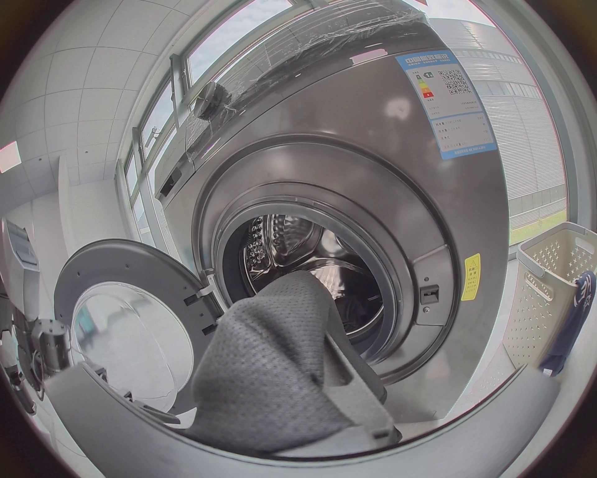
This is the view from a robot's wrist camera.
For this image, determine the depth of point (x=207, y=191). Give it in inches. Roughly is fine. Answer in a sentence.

The distance from the camera to point (x=207, y=191) is 9 in.

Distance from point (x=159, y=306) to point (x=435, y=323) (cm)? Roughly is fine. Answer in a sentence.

The segment joining point (x=435, y=323) and point (x=159, y=306) has a length of 46 cm.

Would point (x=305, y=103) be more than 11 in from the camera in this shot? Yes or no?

no

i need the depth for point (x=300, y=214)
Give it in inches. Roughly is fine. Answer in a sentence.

The range from the camera to point (x=300, y=214) is 7 in.

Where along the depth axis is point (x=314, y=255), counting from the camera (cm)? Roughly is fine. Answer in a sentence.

Point (x=314, y=255) lies at roughly 52 cm from the camera.

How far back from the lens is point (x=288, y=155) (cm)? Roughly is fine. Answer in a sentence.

The distance from the camera to point (x=288, y=155) is 17 cm.

